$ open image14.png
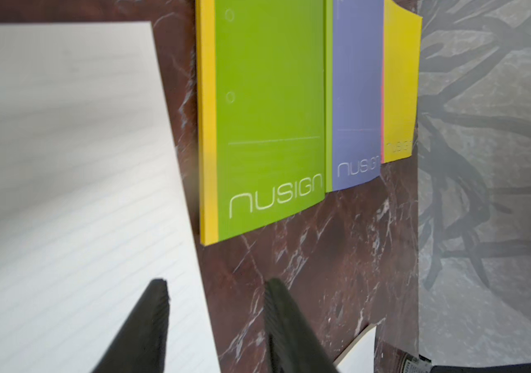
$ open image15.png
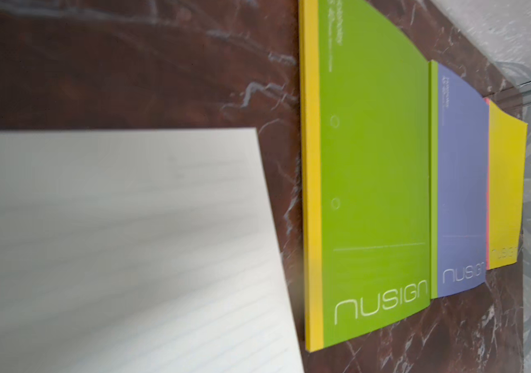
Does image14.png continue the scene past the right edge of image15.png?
yes
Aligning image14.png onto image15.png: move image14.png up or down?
down
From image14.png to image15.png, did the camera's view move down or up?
up
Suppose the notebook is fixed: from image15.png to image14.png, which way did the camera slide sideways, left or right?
right
